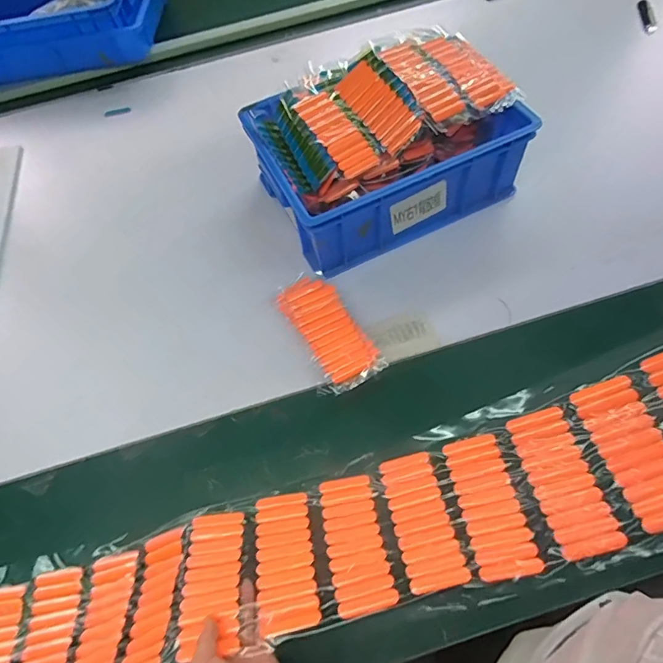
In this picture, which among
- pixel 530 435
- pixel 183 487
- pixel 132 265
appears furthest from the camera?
pixel 132 265

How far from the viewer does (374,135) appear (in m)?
0.732

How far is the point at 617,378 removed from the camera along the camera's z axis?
20.28 inches

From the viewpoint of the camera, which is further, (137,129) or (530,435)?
(137,129)

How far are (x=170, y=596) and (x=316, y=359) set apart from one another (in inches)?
13.52

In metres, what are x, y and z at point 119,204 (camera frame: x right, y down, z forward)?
(-0.466, -0.278, 1.015)

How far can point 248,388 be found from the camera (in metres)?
1.021

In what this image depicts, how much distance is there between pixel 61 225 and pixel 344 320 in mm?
654

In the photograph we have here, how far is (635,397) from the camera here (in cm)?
50.4

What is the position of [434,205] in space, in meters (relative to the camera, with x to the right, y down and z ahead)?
(0.172, -0.210, 0.771)

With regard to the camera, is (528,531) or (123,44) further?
(123,44)

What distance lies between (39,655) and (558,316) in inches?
32.17

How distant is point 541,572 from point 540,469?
0.108m

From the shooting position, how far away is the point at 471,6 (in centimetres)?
124.1

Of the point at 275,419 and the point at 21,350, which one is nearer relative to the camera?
the point at 275,419

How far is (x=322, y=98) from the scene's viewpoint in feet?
2.439

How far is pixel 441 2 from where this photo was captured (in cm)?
119.7

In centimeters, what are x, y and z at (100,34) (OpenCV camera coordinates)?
(-52.8, -68.1, 105.8)

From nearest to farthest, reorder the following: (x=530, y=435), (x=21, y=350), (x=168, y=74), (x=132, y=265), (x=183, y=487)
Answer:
(x=530, y=435)
(x=183, y=487)
(x=21, y=350)
(x=132, y=265)
(x=168, y=74)

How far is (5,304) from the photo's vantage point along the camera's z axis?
2.732 ft

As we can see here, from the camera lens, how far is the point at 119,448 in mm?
666

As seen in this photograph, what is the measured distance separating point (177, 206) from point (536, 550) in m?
0.978

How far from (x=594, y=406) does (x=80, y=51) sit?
1278mm
